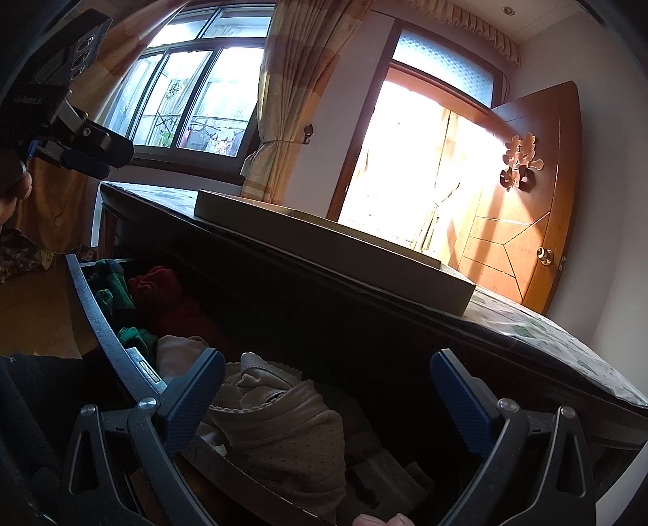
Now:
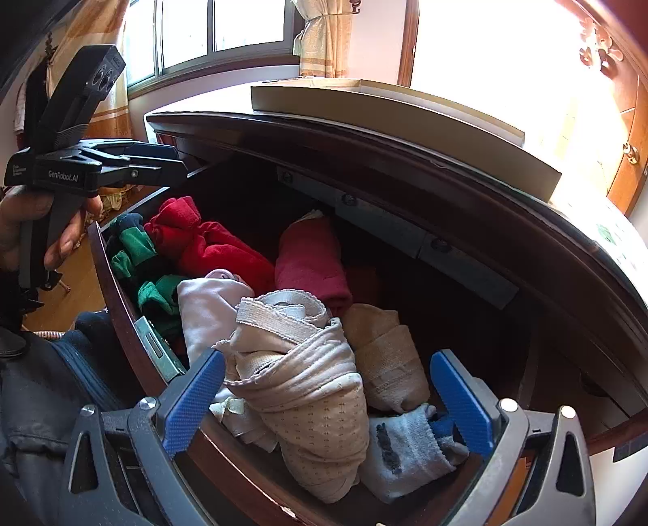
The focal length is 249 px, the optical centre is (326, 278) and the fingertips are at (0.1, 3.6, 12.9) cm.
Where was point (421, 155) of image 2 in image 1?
[341, 281]
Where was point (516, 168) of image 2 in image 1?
[431, 289]
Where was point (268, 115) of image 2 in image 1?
[206, 223]
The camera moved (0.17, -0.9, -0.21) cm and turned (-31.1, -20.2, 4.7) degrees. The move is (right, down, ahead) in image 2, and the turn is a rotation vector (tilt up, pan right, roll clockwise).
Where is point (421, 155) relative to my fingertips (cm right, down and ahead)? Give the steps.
Same point in image 1: (341, 281)
Lens distortion: too large to triangulate
Depth by eye ≈ 14.3 cm
Right of the camera ≈ 6.3 cm
Down from the camera ≈ -8.3 cm
Offset = (right, down, depth) − fingertips = (6.3, -8.3, 14.3) − (0.1, 3.6, 12.9) = (6.2, -11.9, 1.4) cm
Between the fingers? no
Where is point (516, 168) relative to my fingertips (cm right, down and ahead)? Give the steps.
Same point in image 1: (431, 289)
Lens distortion: too large to triangulate
Depth by eye ≈ 12.1 cm
Right of the camera ≈ 13.0 cm
Down from the camera ≈ -7.6 cm
Offset = (right, down, depth) − fingertips = (13.0, -7.6, 12.1) − (0.1, 3.6, 12.9) = (12.9, -11.2, -0.8) cm
Between the fingers? no
